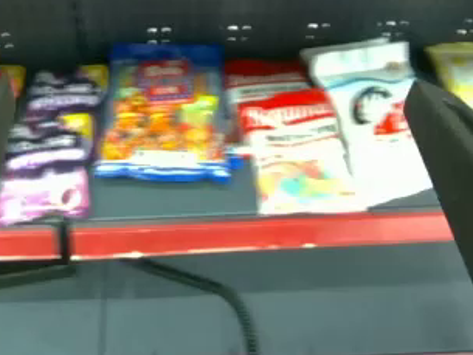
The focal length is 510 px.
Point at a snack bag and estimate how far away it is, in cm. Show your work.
Position in the image: (163, 140)
Edges: (107, 112), (217, 112)
Size in pixels = 217 − 107 = 110 px
Real size ≈ 14.6 cm
Distance = focal length × real size ÷ size in pixels = 510 × 14.6 ÷ 110 = 67.7 cm
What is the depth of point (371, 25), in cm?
77.1
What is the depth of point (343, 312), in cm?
93.5
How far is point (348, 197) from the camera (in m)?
0.616
